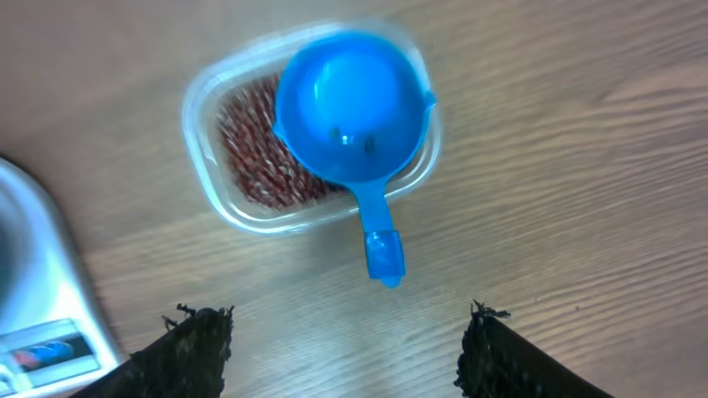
[INFO] fingertips to the blue scoop at (365,147): 0 inches right, 0 inches up, 6 inches forward
[INFO] the scale at (60,352) L-R distance from jaws: 10 inches left
[INFO] tool-frame up/down offset to the scale at (60,352): 7 inches down
[INFO] the scale at (60,352) approach-axis distance ahead of gripper: 6 inches
